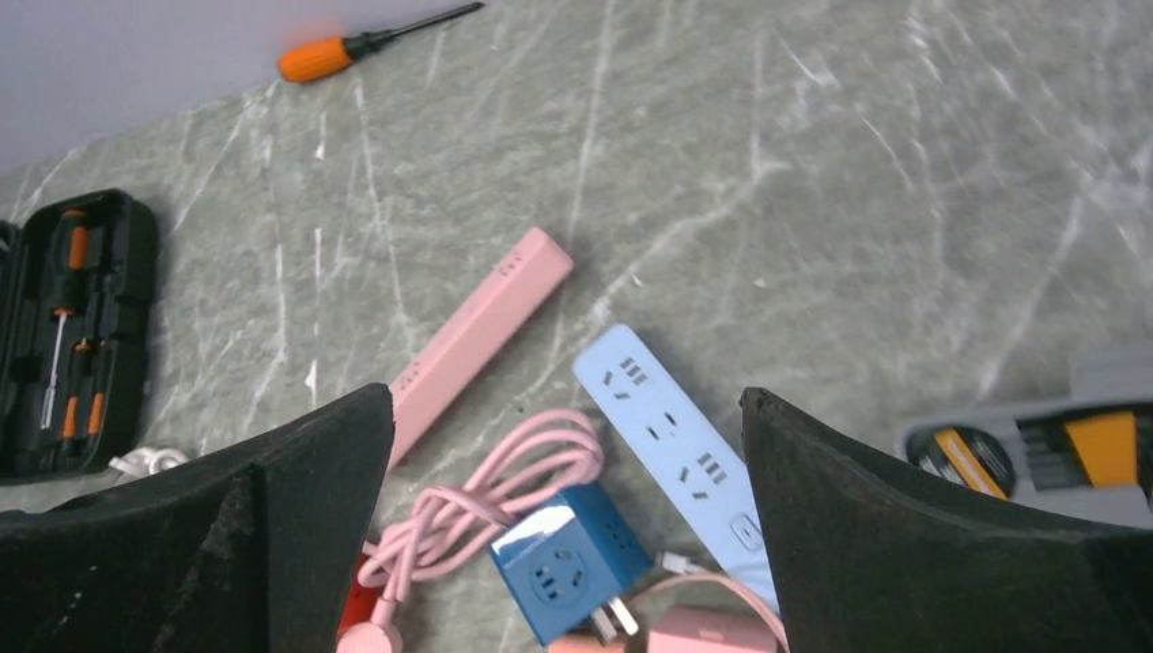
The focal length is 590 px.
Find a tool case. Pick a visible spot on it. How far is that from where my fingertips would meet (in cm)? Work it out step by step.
Where the fingertips would meet: pixel (564, 398), depth: about 14.9 cm
Tool case: pixel (78, 257), depth: about 52.7 cm
Ahead = object depth - fingertip depth = 52.7 - 14.9 = 37.8 cm
Right of the fingertips: about -45.4 cm
Down from the fingertips: about -7.8 cm
Straight-line distance = sqrt(ahead^2 + right^2 + down^2) = sqrt(37.8^2 + (-45.4)^2 + (-7.8)^2) = 59.6 cm
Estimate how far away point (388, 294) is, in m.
0.446
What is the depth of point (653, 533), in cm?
34.9
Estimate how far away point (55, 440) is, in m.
0.496
